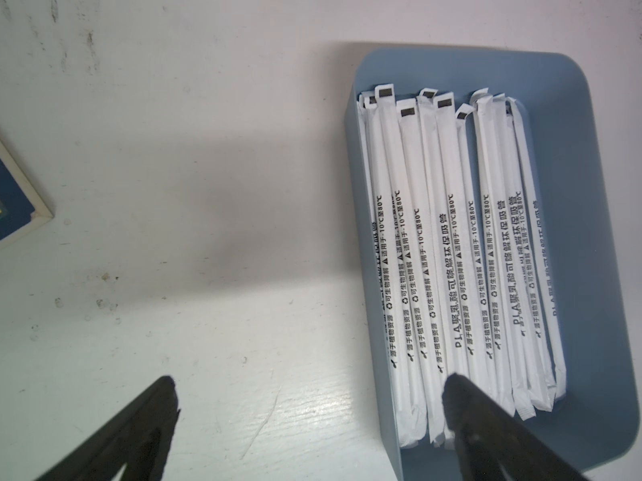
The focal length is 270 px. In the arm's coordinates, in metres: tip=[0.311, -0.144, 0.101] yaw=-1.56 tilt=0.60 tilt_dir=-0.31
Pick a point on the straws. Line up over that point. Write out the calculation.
Straws: at (456, 249)
Going straight down, the gripper lands at: (289, 328)
Error right in the image ~ 0.129 m
Error up in the image ~ 0.052 m
Image right, in the arm's axes = (cos(yaw), sin(yaw)) = (cos(-1.56), sin(-1.56)) = (0.011, -1.000)
Image up, in the arm's axes = (-sin(yaw), cos(yaw)) = (1.000, 0.011)
Move = error right * image right + error up * image up = 0.129 * (0.011, -1.000) + 0.052 * (1.000, 0.011) = (0.053, -0.128) m
Target = tip + move = (0.311, -0.144) + (0.053, -0.128) = (0.364, -0.272) m
Distance to move = sqrt(0.053**2 + (-0.128)**2) = 0.139 m
Already lined up (within 0.02 m)? 0.139 >= 0.02, so no
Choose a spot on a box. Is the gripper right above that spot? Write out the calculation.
Box: at (587, 209)
Going straight down, the gripper lands at: (289, 328)
Error right in the image ~ 0.227 m
Error up in the image ~ 0.081 m
Image right, in the arm's axes = (cos(yaw), sin(yaw)) = (cos(-1.56), sin(-1.56)) = (0.011, -1.000)
Image up, in the arm's axes = (-sin(yaw), cos(yaw)) = (1.000, 0.011)
Move = error right * image right + error up * image up = 0.227 * (0.011, -1.000) + 0.081 * (1.000, 0.011) = (0.083, -0.226) m
Target = tip + move = (0.311, -0.144) + (0.083, -0.226) = (0.394, -0.370) m
Distance to move = sqrt(0.083**2 + (-0.226)**2) = 0.241 m
Lined up (within 0.02 m)? 0.241 >= 0.02, so no
